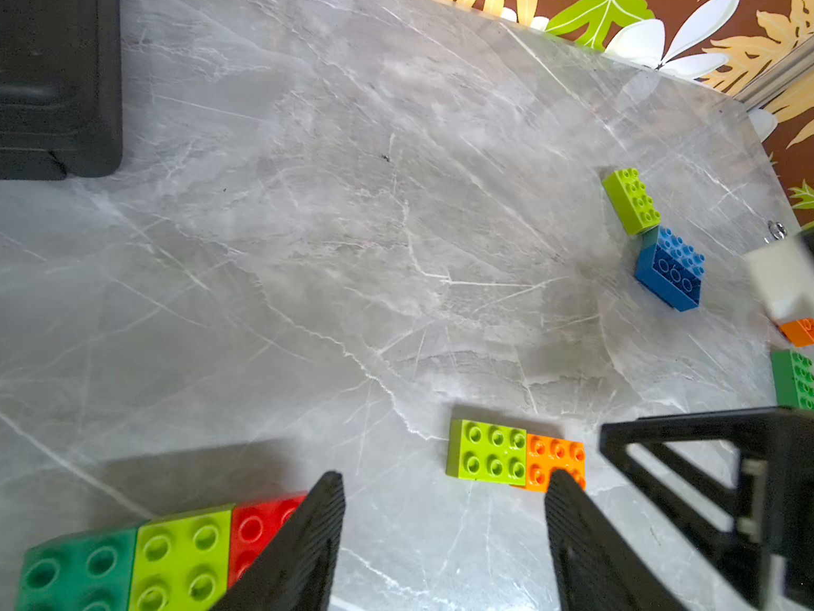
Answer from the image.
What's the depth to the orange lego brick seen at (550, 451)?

23.9 cm

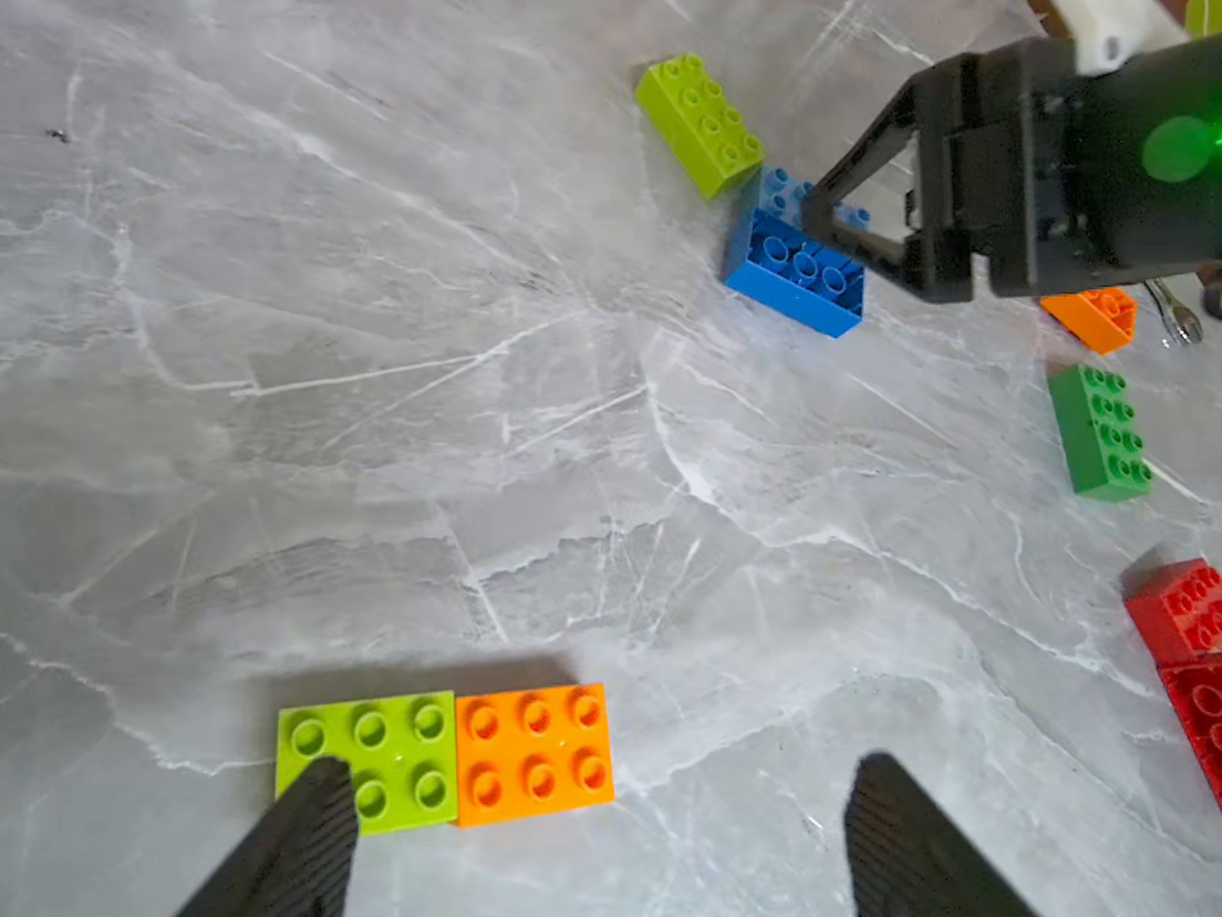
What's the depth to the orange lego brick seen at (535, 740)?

22.3 cm

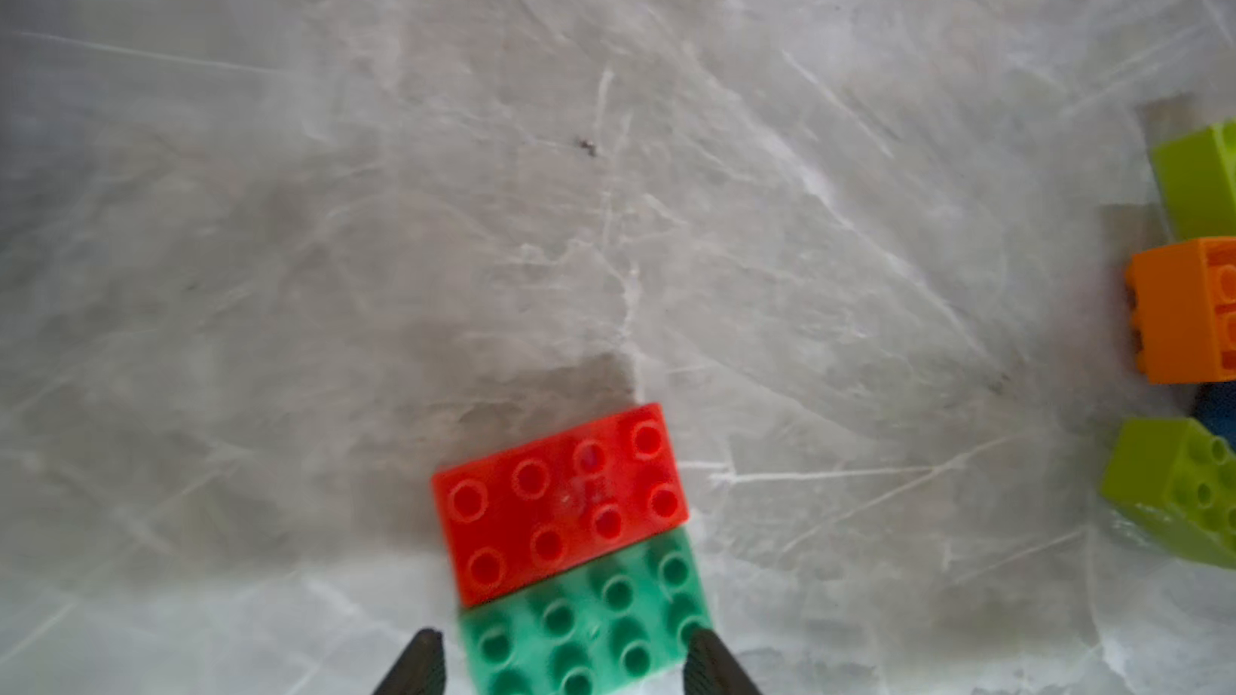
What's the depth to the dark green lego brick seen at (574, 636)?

13.4 cm

